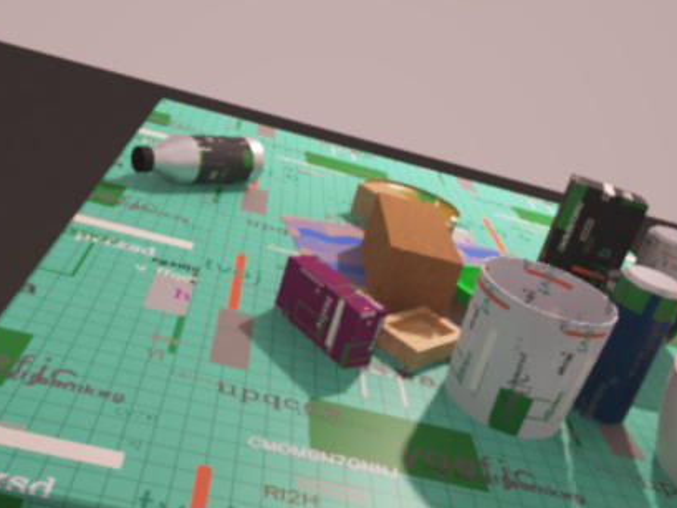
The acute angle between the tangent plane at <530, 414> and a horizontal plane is 87°.
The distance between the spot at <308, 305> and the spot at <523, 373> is 19 centimetres.
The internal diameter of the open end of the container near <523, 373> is 11 centimetres.
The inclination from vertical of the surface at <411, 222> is 90°.
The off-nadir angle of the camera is 68°.
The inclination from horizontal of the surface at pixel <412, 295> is 90°.
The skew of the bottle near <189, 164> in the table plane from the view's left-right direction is 42°.
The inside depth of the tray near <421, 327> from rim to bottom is 1 centimetre.
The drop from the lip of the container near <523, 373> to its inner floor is 11 centimetres.
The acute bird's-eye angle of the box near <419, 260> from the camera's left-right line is 88°.
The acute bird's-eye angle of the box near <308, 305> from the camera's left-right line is 50°.
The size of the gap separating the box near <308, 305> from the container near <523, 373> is 6 centimetres.
